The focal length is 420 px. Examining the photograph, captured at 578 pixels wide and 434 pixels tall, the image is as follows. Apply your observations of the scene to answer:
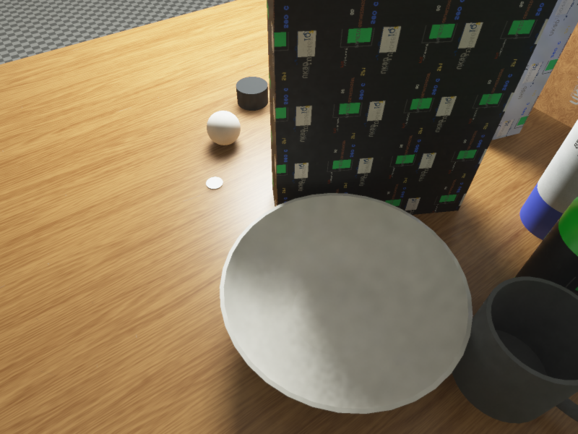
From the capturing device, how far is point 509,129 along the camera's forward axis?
1.675 ft

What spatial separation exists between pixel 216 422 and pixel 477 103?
1.034 ft

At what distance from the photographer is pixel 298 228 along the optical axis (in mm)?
384

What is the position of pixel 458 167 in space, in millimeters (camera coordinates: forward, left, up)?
(387, -157, 46)

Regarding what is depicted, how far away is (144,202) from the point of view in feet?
1.449

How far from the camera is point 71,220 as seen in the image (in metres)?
0.424

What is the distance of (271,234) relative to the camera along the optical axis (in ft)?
1.220

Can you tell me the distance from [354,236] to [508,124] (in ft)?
0.873

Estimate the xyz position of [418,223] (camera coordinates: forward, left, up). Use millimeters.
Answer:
(359, -112, -5)

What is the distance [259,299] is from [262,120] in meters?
0.270

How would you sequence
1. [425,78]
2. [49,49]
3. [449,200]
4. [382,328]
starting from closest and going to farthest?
[425,78] → [382,328] → [449,200] → [49,49]

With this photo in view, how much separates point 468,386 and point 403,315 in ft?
0.231

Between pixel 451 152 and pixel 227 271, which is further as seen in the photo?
pixel 451 152

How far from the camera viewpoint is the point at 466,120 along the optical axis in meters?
0.346

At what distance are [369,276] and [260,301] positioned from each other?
0.102m

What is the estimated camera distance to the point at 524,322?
325 mm

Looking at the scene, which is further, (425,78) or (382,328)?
(382,328)

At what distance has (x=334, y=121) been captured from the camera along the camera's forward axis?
12.98 inches

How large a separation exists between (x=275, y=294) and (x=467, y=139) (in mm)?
213

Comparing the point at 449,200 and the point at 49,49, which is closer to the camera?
the point at 449,200

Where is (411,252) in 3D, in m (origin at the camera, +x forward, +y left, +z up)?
(0.367, -0.108, -0.031)

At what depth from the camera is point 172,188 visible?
0.455 m

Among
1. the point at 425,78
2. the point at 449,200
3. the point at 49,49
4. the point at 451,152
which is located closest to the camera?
the point at 425,78
